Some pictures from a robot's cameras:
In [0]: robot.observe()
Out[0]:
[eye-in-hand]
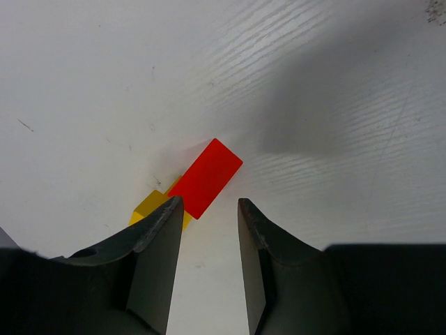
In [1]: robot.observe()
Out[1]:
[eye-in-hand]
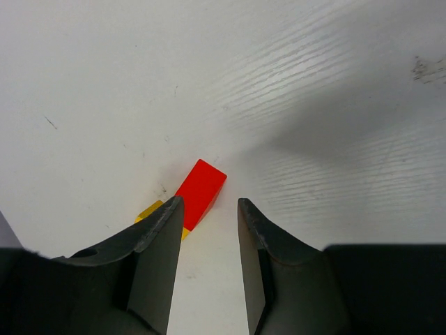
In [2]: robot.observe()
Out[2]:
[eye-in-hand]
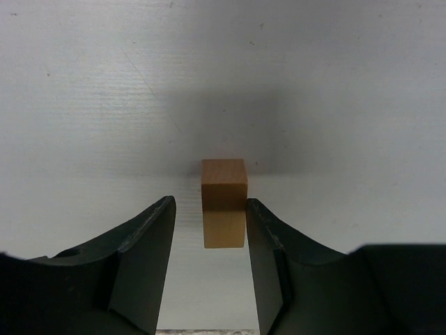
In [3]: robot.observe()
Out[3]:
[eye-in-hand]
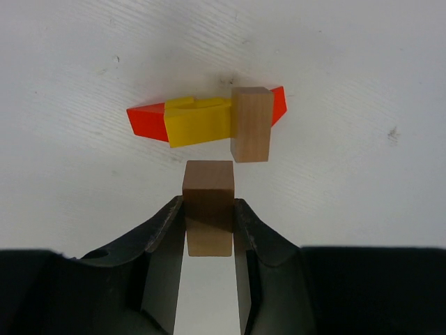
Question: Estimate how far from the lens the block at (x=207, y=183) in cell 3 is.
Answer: approximately 13.0 cm

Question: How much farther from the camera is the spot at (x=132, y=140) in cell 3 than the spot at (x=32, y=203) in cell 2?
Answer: 7.7 cm

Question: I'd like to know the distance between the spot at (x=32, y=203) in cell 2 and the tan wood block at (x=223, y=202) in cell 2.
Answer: approximately 12.8 cm

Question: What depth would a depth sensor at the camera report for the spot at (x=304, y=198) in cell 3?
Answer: approximately 31.9 cm

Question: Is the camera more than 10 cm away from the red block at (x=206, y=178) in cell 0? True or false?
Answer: true

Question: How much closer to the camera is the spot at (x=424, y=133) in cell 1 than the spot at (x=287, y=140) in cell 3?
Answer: 13.7 cm

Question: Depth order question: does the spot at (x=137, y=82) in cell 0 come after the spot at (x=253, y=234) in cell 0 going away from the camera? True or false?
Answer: true

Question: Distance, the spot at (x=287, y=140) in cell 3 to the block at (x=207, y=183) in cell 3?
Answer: approximately 17.1 cm

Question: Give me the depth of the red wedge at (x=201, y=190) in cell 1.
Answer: approximately 19.6 cm

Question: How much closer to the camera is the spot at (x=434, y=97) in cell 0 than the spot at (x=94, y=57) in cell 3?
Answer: 8.9 cm

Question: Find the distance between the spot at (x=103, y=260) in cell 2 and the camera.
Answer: approximately 6.4 cm

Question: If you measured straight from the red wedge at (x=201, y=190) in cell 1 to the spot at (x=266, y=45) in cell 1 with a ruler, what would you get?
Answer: approximately 10.3 cm

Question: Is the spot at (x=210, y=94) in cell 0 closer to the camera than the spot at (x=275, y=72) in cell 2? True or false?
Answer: false

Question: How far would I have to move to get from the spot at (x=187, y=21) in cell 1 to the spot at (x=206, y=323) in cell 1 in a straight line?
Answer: approximately 27.0 cm

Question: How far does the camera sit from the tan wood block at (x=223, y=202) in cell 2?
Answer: approximately 14.5 cm

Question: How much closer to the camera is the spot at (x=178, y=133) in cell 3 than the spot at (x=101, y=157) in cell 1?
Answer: 4.3 cm

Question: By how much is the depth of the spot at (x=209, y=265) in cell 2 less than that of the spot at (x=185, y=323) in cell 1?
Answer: 7.7 cm

